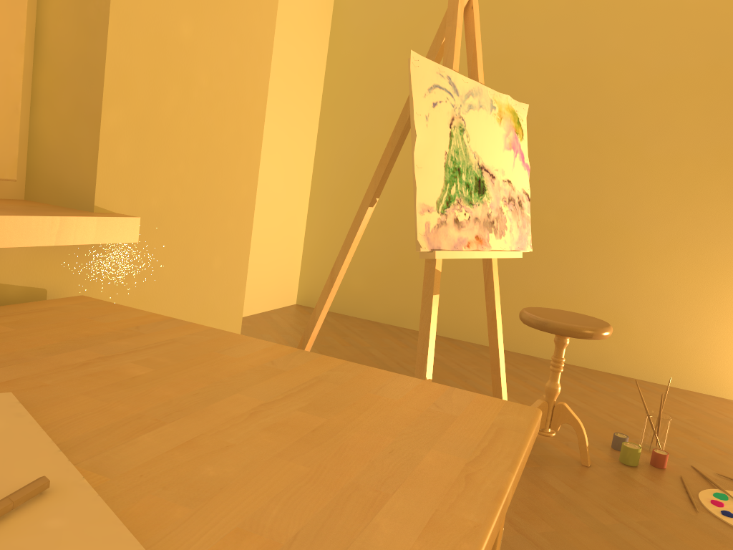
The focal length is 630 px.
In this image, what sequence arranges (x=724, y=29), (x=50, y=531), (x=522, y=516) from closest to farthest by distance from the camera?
(x=50, y=531) < (x=522, y=516) < (x=724, y=29)

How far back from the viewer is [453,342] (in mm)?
4230

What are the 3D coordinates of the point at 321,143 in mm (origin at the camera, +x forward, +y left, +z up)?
(4610, 325, 954)

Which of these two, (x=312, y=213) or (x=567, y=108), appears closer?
(x=567, y=108)

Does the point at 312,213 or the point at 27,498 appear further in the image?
the point at 312,213

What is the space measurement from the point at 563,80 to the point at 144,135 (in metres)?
3.47

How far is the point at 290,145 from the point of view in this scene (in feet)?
14.1

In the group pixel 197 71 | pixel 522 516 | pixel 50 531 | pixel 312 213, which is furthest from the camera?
pixel 312 213

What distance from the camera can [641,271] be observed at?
3880 mm

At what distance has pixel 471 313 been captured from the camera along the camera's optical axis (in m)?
4.29

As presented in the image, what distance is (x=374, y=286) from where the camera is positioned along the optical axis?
454cm

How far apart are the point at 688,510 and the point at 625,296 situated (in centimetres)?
194

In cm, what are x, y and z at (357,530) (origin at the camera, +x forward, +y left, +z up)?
(40, 1, -16)

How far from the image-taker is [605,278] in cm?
396

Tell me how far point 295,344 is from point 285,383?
9.78 ft

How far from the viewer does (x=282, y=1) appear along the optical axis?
3.88 meters

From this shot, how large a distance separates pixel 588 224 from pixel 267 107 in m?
2.13

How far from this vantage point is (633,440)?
9.22ft

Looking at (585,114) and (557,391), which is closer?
(557,391)

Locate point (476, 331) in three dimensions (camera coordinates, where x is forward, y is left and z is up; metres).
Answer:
(4.29, -0.74, -0.38)

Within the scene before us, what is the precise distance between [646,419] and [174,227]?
2.29 metres

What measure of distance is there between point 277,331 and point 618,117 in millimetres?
2453

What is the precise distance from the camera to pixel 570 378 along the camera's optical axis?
12.2ft
